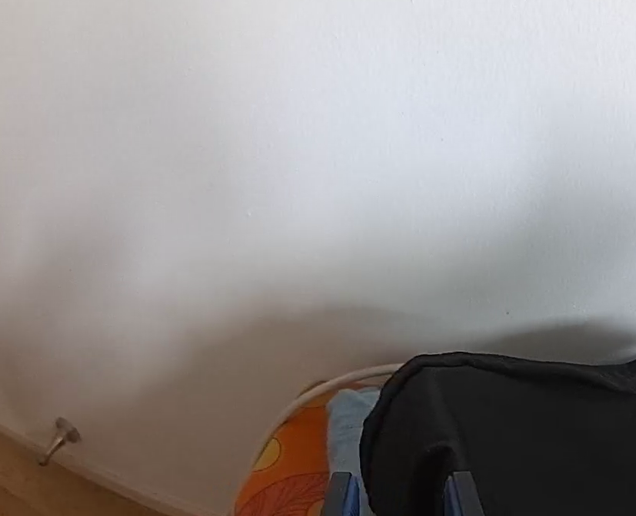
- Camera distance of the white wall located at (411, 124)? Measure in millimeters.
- 225 mm or so.
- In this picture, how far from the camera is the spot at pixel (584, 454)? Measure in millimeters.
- Approximately 149 mm.
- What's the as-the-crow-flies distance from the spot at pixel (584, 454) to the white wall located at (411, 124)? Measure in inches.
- About 6.7 in, straight-line.
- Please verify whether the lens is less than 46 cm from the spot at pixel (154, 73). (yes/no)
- Yes
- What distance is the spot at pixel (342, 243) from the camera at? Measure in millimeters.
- It's about 270 mm away.
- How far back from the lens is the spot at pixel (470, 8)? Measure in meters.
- It's roughly 0.188 m from the lens.
